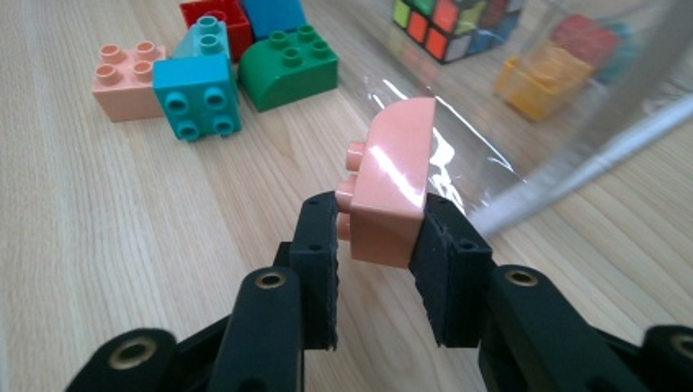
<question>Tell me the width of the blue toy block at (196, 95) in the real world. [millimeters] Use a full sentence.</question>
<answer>The physical width of the blue toy block at (196, 95) comes out to 31 mm.</answer>
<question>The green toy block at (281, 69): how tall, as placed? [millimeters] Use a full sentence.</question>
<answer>The green toy block at (281, 69) rises 24 mm from the table.</answer>
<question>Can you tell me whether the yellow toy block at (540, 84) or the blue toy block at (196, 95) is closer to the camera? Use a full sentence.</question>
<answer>Comparing the yellow toy block at (540, 84) with the blue toy block at (196, 95), the nearer to the camera is the blue toy block.</answer>
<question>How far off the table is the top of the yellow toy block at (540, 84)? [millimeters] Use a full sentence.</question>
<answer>Measured up from the table, the highest point of the yellow toy block at (540, 84) is at 24 mm.</answer>
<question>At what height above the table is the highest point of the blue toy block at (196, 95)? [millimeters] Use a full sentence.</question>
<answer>The top of the blue toy block at (196, 95) is 32 mm above the table.</answer>
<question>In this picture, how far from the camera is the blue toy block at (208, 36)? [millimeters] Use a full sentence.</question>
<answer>From the lens, the blue toy block at (208, 36) is about 167 mm away.</answer>
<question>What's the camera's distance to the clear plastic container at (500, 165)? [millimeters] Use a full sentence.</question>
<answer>The camera sees the clear plastic container at (500, 165) at a depth of 177 mm.</answer>
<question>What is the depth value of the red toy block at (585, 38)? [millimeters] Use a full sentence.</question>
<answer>Along the camera's viewing axis, the red toy block at (585, 38) is 191 mm out.</answer>
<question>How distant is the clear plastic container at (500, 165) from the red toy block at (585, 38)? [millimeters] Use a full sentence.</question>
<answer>Taking depth into account, the red toy block at (585, 38) and the clear plastic container at (500, 165) are 89 mm apart.</answer>
